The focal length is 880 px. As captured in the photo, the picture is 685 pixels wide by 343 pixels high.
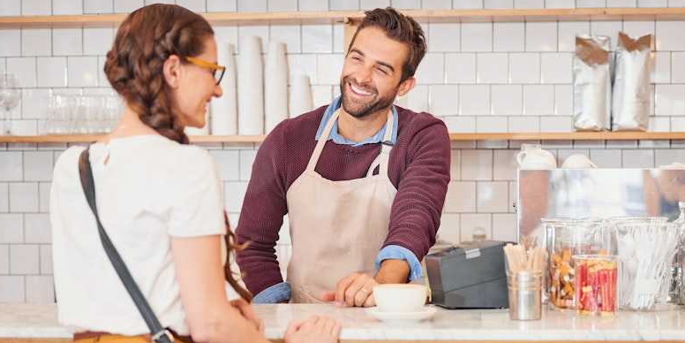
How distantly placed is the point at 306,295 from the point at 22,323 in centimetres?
89

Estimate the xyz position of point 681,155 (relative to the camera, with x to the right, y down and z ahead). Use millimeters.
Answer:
(1499, -72, 3881)

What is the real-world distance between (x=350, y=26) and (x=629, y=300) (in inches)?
81.2

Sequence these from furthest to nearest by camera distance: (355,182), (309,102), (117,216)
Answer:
(309,102) → (355,182) → (117,216)

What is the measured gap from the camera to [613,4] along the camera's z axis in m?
3.87

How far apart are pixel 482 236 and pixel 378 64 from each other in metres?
1.58

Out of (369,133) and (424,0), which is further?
(424,0)

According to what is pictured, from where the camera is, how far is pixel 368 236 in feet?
8.14

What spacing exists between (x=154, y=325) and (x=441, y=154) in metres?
1.19

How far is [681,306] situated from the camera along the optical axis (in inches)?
78.6

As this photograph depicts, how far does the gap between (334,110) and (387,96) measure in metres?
0.19

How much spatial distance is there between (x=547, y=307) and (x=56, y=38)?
286cm

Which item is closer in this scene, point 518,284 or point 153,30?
point 153,30

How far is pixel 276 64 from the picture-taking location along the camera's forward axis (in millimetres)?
3767

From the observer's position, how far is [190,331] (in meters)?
1.46

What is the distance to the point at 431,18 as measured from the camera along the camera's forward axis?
12.4 feet

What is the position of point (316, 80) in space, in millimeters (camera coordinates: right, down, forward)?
(-116, -409, 3933)

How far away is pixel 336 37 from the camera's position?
3.93 m

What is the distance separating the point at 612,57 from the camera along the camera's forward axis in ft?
12.6

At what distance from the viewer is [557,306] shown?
6.40 ft

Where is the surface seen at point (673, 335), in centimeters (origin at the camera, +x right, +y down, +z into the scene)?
(64, 32, 169)

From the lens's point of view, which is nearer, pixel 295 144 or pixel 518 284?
pixel 518 284

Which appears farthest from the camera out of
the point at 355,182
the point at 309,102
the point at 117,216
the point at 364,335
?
the point at 309,102
